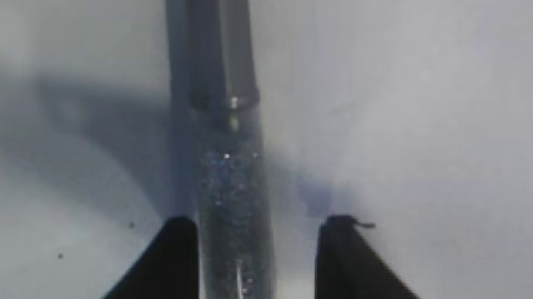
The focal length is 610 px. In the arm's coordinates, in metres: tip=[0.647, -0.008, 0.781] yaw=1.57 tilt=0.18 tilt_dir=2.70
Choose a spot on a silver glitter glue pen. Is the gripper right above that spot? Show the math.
Silver glitter glue pen: pixel (229, 196)
Where the gripper would land: (256, 249)
Offset right in the image ~ -0.005 m
Offset up in the image ~ 0.011 m
Image right, in the arm's axes = (cos(yaw), sin(yaw)) = (cos(1.57), sin(1.57)) = (0.001, 1.000)
Image up, in the arm's axes = (-sin(yaw), cos(yaw)) = (-1.000, 0.001)
Move = offset right * image right + offset up * image up = -0.005 * (0.001, 1.000) + 0.011 * (-1.000, 0.001) = (-0.011, -0.005) m
New position = tip + move = (0.647, -0.008) + (-0.011, -0.005) = (0.636, -0.013) m
Length of the move = sqrt((-0.011)**2 + (-0.005)**2) = 0.012 m
Lined up (within 0.02 m)? 0.012 < 0.02, so yes
